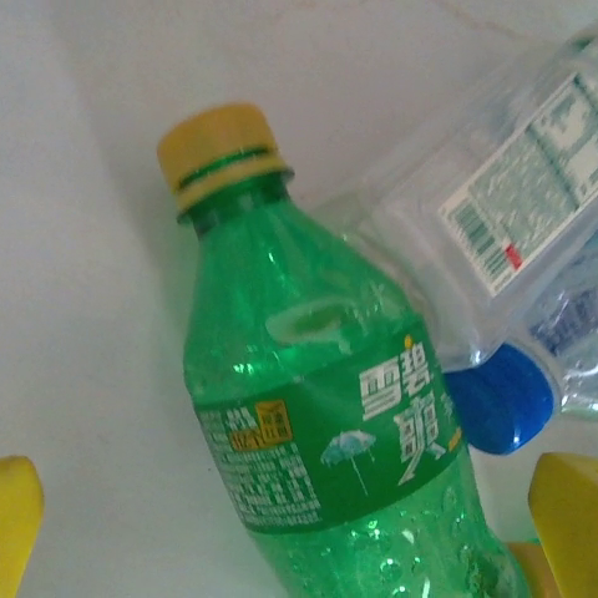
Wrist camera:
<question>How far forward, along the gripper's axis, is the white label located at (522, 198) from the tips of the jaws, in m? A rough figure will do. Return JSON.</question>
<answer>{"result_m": 0.05}</answer>
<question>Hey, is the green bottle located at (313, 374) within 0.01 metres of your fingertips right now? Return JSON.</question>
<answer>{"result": false}</answer>
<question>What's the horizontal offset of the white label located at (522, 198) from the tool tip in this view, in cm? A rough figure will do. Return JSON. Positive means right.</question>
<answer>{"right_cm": 6}</answer>
